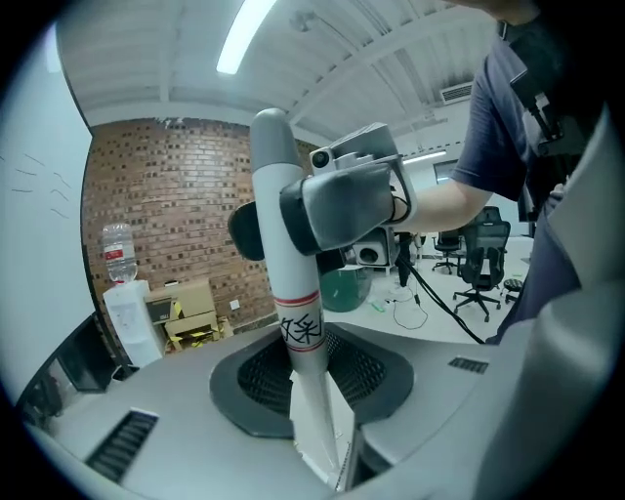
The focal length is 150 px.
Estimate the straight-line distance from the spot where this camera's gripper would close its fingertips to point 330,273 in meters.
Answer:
1.529

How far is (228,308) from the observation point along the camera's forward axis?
4.417 feet

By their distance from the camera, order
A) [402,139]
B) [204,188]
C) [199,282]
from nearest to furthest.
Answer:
[199,282], [204,188], [402,139]

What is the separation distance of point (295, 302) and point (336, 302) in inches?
71.02

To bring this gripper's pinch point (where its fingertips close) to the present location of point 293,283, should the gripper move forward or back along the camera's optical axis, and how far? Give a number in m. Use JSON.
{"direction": "back", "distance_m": 0.039}

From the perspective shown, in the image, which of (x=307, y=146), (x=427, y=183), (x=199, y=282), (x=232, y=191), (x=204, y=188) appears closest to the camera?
(x=199, y=282)

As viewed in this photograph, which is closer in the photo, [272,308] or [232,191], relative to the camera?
[232,191]

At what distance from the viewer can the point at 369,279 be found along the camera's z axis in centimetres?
199.7

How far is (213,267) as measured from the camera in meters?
1.281

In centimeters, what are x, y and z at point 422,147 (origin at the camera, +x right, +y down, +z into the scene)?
(277.4, -231.5, 261.6)

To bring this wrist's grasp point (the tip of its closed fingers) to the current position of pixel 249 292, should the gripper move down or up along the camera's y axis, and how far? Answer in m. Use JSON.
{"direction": "down", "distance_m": 0.477}

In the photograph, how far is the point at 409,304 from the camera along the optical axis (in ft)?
5.230

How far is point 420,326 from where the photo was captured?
114.8 cm

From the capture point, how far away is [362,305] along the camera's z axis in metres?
1.826

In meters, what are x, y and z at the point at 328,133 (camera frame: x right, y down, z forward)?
(0.404, -2.064, 2.346)

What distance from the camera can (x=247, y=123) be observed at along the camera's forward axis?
142.4 cm

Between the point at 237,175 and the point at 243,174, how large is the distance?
69 millimetres

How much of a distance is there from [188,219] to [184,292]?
2.210 ft

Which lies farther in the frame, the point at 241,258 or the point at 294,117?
the point at 294,117

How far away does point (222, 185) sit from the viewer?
1.320m

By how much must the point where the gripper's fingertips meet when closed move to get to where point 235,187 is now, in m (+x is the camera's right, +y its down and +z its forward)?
(-0.757, -0.646, 1.302)

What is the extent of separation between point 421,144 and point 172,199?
14.712 ft

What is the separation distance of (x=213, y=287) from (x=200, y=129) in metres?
1.663

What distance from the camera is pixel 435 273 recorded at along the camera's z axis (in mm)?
2341

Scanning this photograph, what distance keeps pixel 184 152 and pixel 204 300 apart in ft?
4.569

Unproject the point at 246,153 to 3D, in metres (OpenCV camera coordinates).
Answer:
(-0.688, -1.032, 1.460)

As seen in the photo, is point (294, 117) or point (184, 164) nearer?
point (184, 164)
